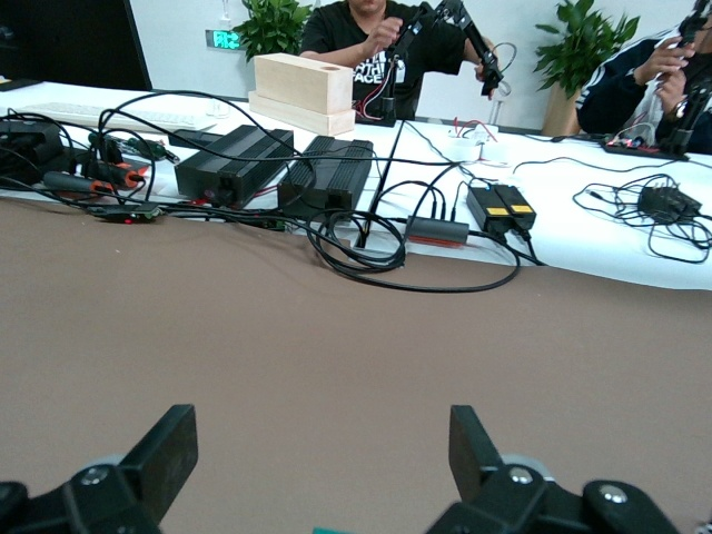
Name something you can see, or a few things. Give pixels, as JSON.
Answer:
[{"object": "load switch", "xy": [332, 531]}]

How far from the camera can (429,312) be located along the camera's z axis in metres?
0.516

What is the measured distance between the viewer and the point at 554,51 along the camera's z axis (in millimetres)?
2865

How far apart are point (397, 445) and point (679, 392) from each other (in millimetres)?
302

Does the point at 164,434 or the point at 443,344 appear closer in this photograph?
the point at 164,434

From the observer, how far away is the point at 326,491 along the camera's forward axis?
0.333 metres

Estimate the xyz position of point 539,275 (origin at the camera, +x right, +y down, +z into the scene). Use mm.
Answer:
(247, 5, 591)

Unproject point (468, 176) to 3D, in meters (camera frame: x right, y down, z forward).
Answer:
(0.224, -0.195, 0.879)

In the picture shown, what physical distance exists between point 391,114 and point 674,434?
951 mm

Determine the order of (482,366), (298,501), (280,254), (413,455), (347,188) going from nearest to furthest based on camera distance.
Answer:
1. (298,501)
2. (413,455)
3. (482,366)
4. (280,254)
5. (347,188)

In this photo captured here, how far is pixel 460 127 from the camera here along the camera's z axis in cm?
110.0

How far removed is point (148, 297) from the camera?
0.507 m

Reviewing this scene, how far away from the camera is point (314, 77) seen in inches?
38.87

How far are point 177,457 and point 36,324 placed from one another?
0.437m

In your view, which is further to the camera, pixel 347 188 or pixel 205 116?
pixel 205 116

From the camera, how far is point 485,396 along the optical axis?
1.369ft

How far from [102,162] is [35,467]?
0.542 m

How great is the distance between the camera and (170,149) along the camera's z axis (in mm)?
907
